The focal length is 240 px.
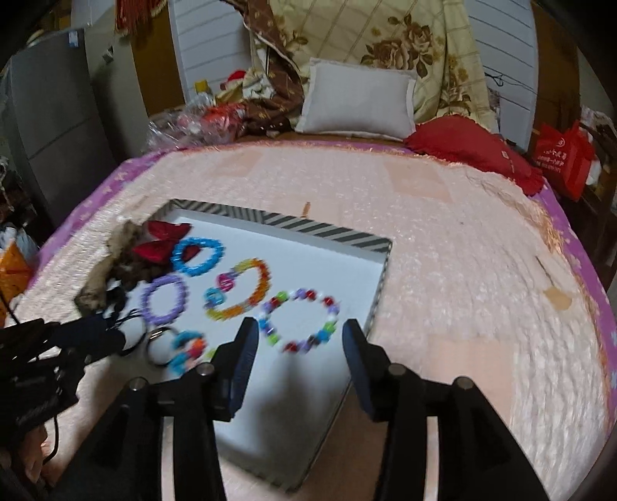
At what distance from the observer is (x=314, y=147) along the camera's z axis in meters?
0.504

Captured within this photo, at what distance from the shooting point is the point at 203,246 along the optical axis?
0.947 ft

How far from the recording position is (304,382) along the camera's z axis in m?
0.168

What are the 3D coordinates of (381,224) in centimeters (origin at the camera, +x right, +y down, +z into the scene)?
(11.0, -5.2, 29.4)

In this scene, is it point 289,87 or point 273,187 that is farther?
point 289,87

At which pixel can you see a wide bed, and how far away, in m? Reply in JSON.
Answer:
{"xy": [444, 269], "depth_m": 0.230}

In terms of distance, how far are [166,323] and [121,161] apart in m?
1.774

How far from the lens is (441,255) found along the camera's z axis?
9.63 inches

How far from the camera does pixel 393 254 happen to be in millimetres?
253

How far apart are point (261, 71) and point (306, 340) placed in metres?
1.014

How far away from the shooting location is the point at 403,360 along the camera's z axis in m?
0.170

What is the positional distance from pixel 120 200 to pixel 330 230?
0.552 metres

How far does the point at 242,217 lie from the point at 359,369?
0.246 m

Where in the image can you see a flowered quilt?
(405, 35)

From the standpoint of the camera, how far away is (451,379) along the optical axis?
0.150 metres

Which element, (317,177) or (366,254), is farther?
(317,177)

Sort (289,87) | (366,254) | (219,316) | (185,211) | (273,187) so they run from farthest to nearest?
1. (289,87)
2. (273,187)
3. (185,211)
4. (366,254)
5. (219,316)

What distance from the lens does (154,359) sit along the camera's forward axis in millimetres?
186

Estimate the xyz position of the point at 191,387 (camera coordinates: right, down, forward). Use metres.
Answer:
(-0.035, 0.041, 0.065)
